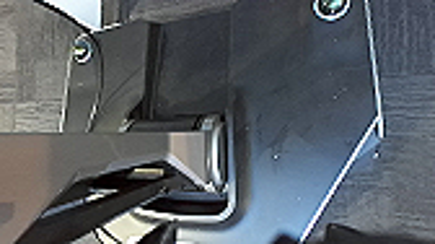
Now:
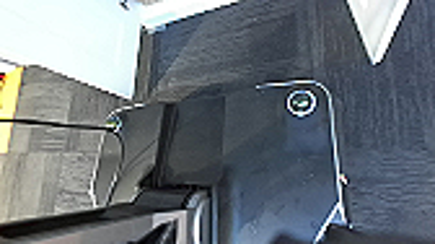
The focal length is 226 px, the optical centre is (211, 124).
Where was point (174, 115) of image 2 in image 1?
[162, 38]
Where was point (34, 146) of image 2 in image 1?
out of view
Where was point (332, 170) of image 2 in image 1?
[371, 81]
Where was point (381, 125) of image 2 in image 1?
[391, 51]
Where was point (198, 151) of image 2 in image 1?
[197, 77]
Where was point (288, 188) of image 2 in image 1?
[316, 105]
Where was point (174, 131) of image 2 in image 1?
[164, 56]
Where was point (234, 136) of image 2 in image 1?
[245, 52]
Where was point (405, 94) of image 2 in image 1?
[418, 16]
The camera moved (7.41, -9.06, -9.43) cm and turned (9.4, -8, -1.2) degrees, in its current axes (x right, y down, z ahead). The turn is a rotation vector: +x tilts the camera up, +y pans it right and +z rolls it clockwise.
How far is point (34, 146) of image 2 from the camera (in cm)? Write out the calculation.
Match in image 1: out of view, so can't triangulate
Estimated depth ≈ 139.6 cm
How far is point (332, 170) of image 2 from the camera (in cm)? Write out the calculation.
Match in image 1: (371, 81)
Lens distortion: small
With the camera's turn undone = (371, 81) rotated by (-9.4, 8, 1.2) degrees = (421, 120)
Parallax in x = 421 − 332 = 89 px
Pixels from centre = 421 − 211 = 210 px
Depth = (focal length × move right − pixels from centre × move ahead) ÷ parallax = (226 × 7.41 − 210 × (-9.43)) ÷ 89 = (1674.66 − (-1980.3)) ÷ 89 = 3654.96 ÷ 89 = 41.1 cm
